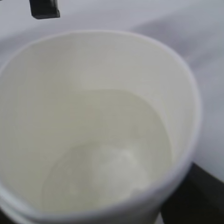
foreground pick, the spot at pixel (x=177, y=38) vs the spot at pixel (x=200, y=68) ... The spot at pixel (x=200, y=68).
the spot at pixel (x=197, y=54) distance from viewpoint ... 292 mm.
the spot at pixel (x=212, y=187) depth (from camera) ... 73 mm.
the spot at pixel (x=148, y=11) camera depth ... 410 mm.
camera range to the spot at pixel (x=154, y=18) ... 388 mm.
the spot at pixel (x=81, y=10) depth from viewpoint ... 472 mm.
